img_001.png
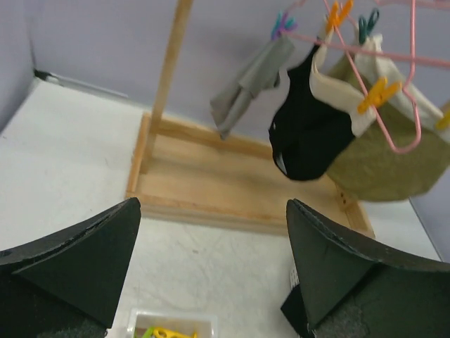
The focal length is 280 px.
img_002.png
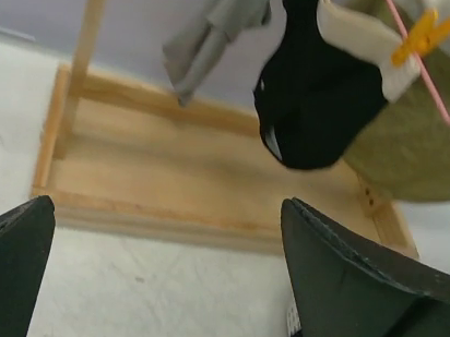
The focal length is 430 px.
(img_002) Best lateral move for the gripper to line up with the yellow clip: right.
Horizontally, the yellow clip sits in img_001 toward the right.
